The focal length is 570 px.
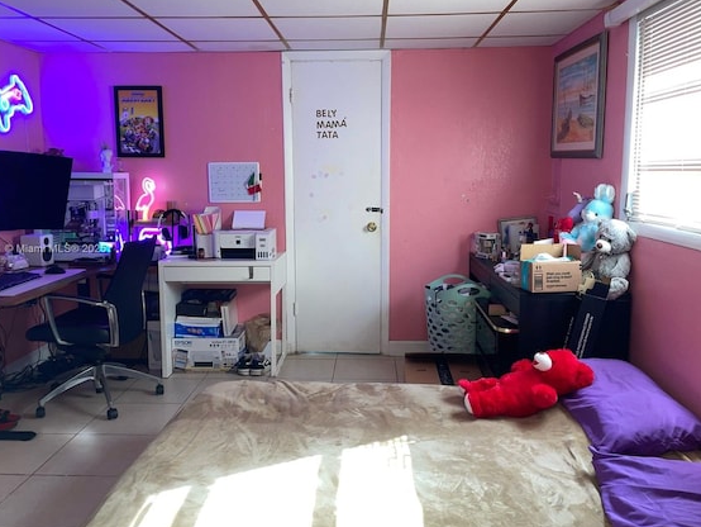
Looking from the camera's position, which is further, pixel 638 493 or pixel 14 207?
pixel 14 207

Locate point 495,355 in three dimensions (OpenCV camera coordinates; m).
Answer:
(0.82, 0.52, 3.26)

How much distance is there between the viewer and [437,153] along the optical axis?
4229mm

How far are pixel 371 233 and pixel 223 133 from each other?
1.35 meters

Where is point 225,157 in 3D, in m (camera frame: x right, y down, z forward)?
(-0.94, -0.80, 4.29)

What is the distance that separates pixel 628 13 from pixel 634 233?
1.07 meters

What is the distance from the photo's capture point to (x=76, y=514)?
2.39 meters

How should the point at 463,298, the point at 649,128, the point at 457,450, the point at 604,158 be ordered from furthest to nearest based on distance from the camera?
the point at 463,298
the point at 604,158
the point at 649,128
the point at 457,450

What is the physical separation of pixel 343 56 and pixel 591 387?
2913mm

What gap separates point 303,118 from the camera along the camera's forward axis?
13.9ft

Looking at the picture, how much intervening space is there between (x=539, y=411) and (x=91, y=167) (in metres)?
3.62

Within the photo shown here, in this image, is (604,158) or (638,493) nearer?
(638,493)

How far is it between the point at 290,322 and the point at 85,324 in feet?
4.96

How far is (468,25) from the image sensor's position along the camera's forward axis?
3469mm

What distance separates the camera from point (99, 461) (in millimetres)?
2821

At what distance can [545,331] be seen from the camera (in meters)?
2.95

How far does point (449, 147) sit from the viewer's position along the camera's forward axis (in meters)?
4.22

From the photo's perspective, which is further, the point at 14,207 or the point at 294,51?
the point at 294,51

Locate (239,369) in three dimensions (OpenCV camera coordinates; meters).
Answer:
(-0.78, 0.74, 4.03)

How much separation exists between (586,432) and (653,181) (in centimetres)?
124

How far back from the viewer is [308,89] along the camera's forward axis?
166 inches

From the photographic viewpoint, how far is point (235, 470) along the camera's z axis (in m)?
1.89

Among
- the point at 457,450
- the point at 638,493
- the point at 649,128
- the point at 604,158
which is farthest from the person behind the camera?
the point at 604,158
